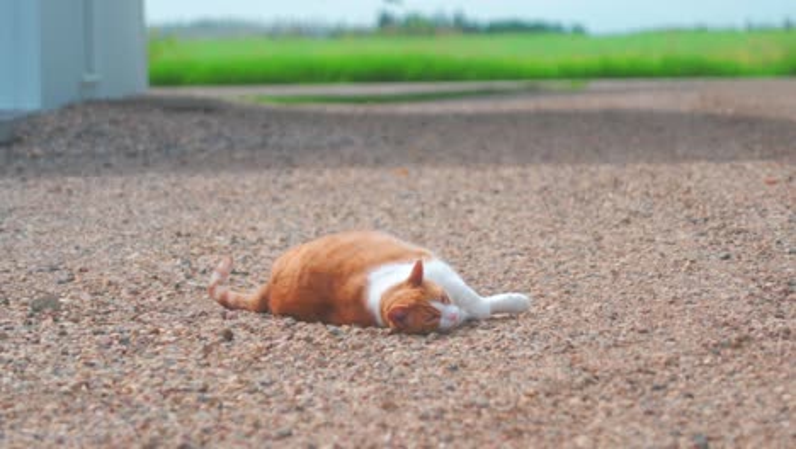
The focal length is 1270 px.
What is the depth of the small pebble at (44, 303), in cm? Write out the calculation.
Edges: (30, 305), (61, 302)
Real span ≈ 13.2 cm
Span in the image = √((61 − 30)² + (305 − 302)²) = 31 px
Depth = focal length × real span ÷ span in the image = 1270 × 13.2 ÷ 31 = 540.8 cm
